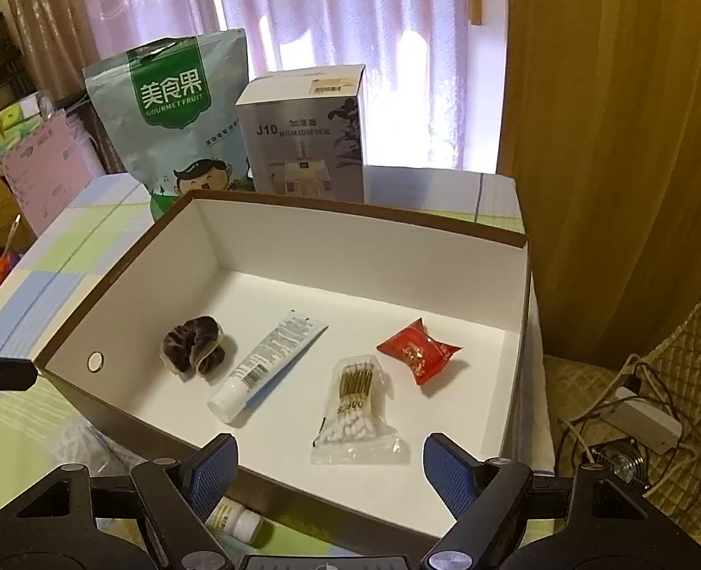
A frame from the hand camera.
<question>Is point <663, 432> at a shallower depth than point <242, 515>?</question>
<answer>Nope</answer>
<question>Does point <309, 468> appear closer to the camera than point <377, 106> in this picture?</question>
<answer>Yep</answer>
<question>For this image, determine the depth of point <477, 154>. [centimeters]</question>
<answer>137.3</answer>
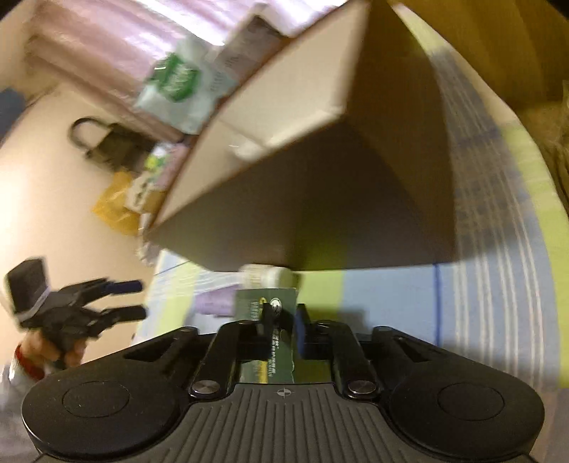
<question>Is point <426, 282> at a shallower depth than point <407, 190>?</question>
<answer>Nope</answer>
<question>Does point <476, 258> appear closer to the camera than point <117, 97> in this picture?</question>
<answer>Yep</answer>
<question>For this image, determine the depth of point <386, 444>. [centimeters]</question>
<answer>3.8</answer>
